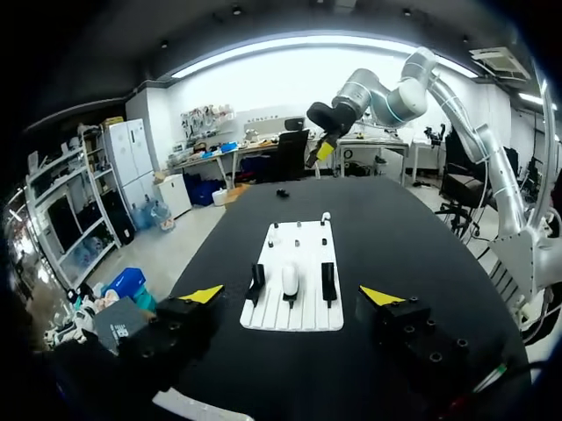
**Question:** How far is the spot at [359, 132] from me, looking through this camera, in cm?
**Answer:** approx. 252.2 centimetres

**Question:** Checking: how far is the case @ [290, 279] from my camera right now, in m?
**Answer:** approx. 0.265 metres

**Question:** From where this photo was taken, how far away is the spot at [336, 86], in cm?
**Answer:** approx. 245.4 centimetres

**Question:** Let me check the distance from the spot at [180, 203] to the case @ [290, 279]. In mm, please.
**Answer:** approx. 2853 millimetres

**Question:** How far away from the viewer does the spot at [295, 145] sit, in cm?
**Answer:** approx. 205.3 centimetres

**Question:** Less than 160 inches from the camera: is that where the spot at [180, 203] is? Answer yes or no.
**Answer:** yes

